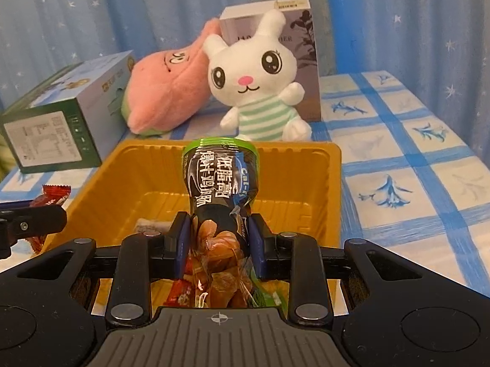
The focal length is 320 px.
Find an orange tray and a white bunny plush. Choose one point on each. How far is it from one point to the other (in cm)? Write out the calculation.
Orange tray: pixel (138, 181), depth ~ 40.1 cm
White bunny plush: pixel (251, 75), depth ~ 38.6 cm
Gap in the image plane ~ 19.8 cm
Depth gap = 40.1 - 38.6 = 1.5 cm
Distance = sqrt(gap in the image plane**2 + depth gap**2) = sqrt(19.8**2 + 1.5**2) = 19.9 cm
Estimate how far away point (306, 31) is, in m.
0.42
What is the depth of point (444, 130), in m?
0.39
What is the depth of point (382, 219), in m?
0.30
